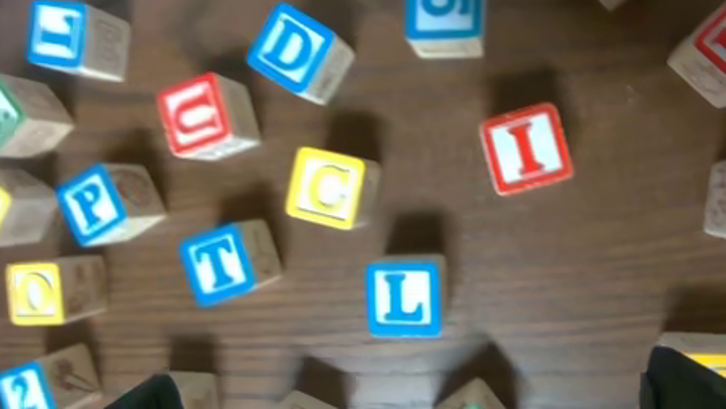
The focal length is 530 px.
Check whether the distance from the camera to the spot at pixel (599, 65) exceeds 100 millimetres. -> Yes.
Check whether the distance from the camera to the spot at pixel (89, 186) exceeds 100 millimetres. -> Yes.
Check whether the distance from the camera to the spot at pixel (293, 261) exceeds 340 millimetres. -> No.
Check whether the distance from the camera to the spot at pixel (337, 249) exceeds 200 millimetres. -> Yes.
